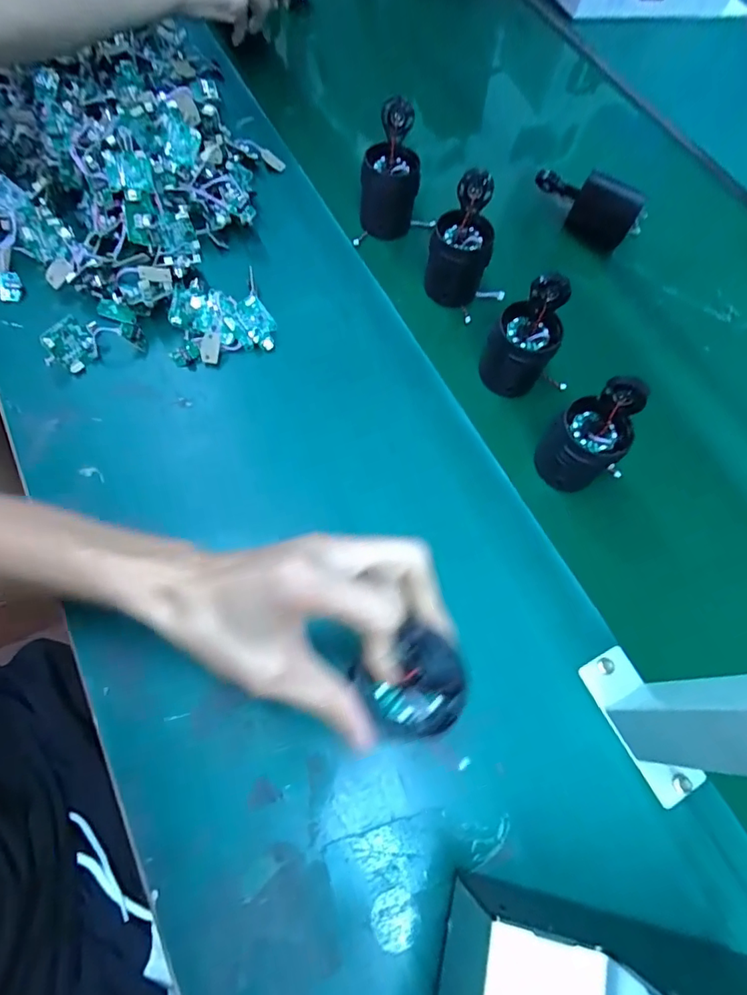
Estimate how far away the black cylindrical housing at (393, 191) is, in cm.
51.6
